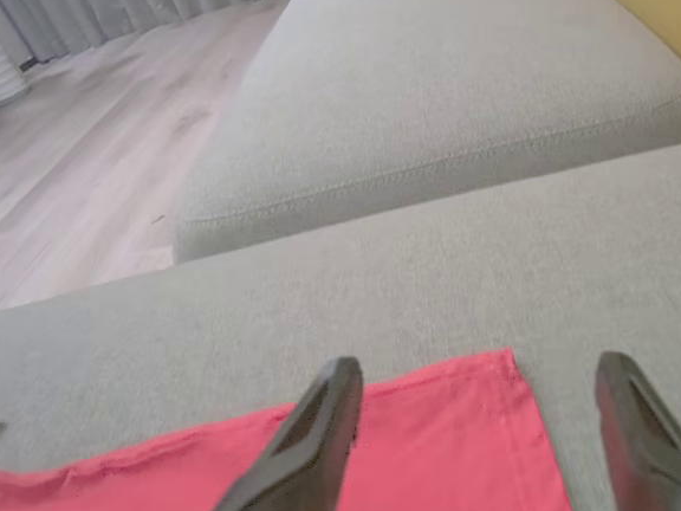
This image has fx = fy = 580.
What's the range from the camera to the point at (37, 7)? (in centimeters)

approximately 380.3 centimeters

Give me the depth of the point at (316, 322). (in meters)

approximately 0.312 meters

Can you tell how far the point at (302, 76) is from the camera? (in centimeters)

approximately 74.5 centimeters

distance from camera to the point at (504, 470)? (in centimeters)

approximately 19.7 centimeters

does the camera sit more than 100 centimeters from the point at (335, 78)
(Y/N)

N

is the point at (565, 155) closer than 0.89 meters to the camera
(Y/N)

Y

